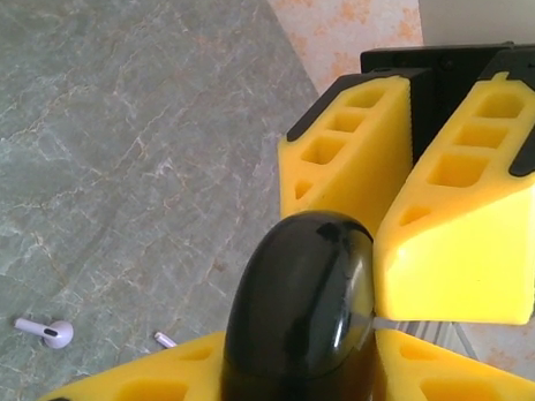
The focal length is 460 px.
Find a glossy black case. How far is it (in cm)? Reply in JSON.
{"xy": [302, 357], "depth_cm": 6.6}
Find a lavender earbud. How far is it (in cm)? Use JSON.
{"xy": [45, 332], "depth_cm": 26.4}
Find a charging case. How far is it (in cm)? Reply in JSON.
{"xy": [304, 287], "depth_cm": 7.1}
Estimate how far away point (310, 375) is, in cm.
6.6
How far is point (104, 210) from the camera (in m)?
0.337
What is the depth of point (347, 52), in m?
0.712
